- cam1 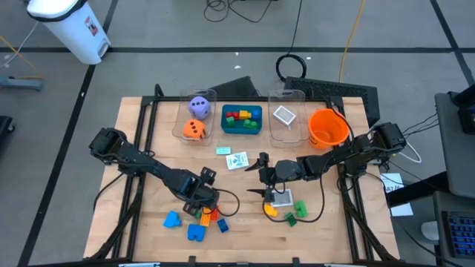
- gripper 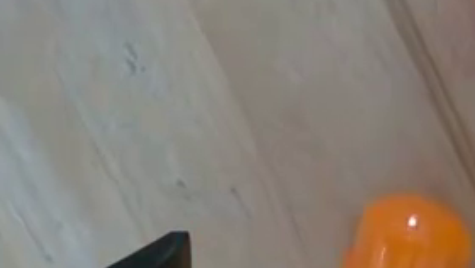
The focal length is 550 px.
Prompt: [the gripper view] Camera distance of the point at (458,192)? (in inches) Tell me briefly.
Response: About 5.4 inches.

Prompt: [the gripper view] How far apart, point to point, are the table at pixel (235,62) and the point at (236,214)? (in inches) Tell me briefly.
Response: Best guess: 1.7 inches.

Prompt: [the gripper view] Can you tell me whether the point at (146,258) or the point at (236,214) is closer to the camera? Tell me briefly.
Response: The point at (146,258) is closer to the camera.

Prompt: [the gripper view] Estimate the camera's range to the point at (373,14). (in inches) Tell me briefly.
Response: About 5.3 inches from the camera.

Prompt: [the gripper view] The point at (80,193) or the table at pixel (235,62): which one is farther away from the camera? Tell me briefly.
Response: the point at (80,193)

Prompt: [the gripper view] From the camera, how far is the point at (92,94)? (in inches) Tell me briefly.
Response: That's 6.5 inches.

